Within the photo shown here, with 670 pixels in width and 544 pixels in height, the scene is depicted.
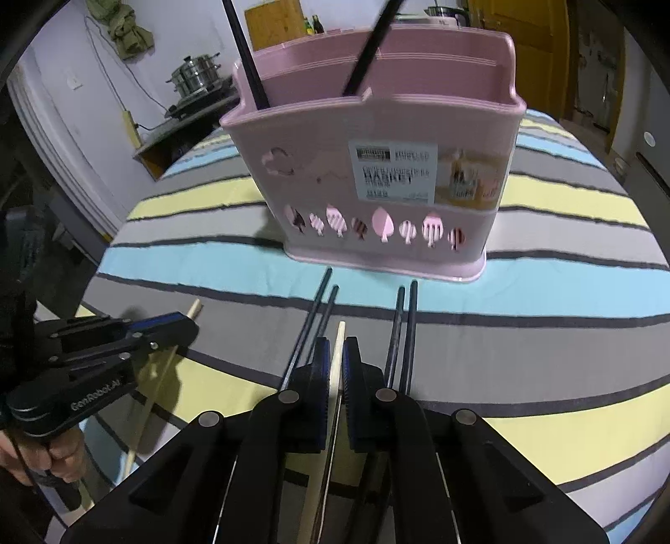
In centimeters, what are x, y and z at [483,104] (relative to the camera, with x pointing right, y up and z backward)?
(5.3, 6.2, -6.3)

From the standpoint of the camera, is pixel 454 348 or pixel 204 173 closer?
pixel 454 348

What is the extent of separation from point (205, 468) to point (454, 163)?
134 millimetres

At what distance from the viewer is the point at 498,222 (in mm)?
164

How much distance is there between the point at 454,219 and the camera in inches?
4.56

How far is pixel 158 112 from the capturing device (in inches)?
41.08

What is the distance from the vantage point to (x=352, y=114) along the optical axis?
0.085 metres

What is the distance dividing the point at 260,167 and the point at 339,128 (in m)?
0.054

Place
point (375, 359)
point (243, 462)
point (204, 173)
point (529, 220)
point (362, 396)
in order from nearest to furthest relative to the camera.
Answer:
point (243, 462), point (362, 396), point (375, 359), point (529, 220), point (204, 173)

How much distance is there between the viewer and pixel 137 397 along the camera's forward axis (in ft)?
0.486

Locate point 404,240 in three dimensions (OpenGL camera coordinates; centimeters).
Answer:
(4.0, 2.3, -14.1)

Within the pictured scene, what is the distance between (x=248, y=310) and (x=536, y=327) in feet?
0.608

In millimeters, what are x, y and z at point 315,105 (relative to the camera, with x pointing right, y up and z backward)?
(-7, 70, -86)

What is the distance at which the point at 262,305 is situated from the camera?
0.554 feet

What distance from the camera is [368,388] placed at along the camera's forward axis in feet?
0.272

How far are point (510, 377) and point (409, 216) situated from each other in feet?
0.338

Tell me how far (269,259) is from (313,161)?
9.5 cm

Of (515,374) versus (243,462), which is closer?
(243,462)

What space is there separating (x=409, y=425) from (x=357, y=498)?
7.5 centimetres

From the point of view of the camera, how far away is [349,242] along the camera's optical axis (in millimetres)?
159

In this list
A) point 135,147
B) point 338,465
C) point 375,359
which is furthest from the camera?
point 135,147

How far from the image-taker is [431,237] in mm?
132
